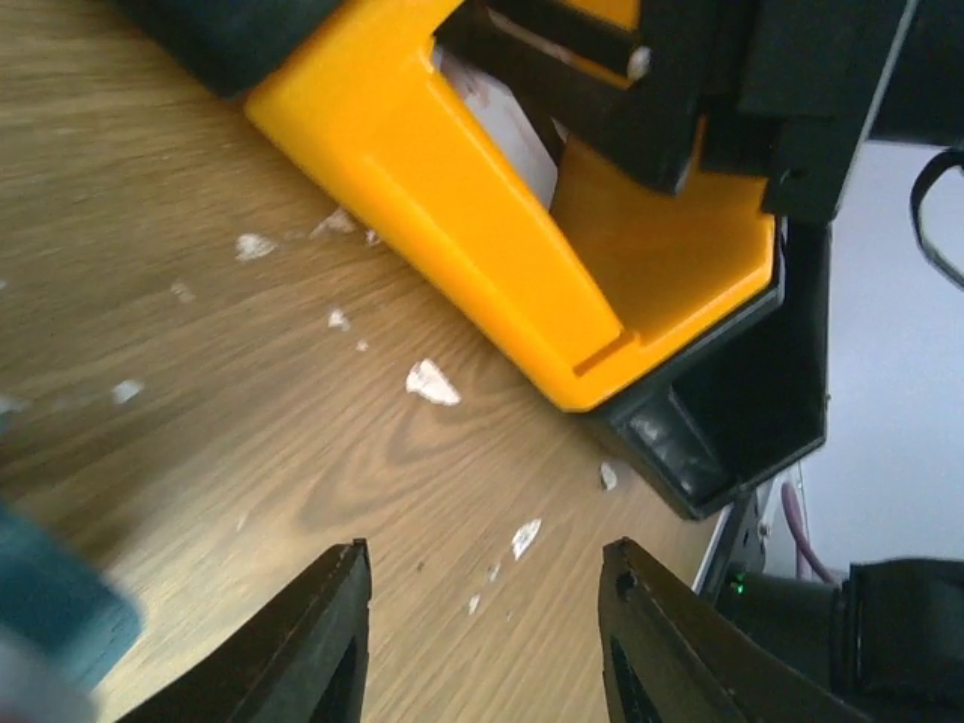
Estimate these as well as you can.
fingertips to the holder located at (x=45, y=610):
0.068m
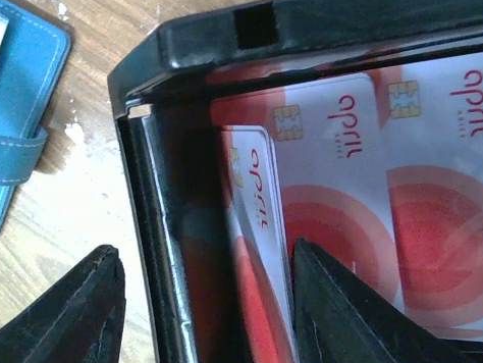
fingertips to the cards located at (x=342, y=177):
0.051m
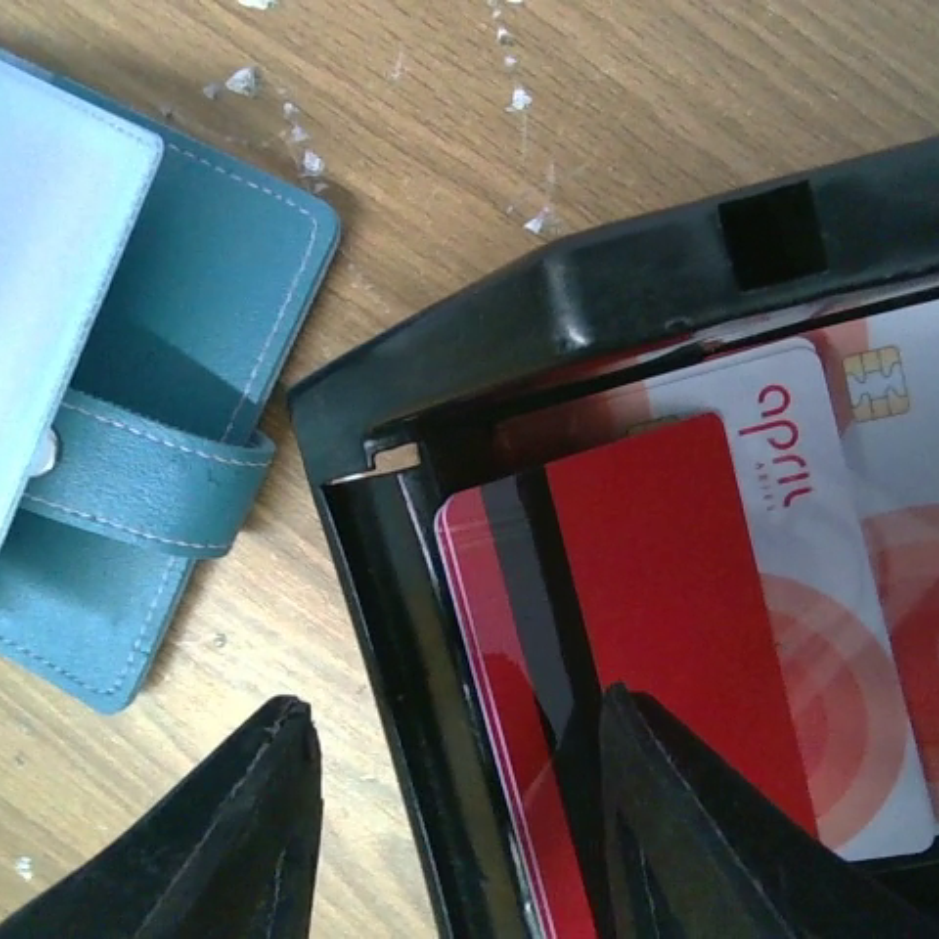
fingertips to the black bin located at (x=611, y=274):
0.062m
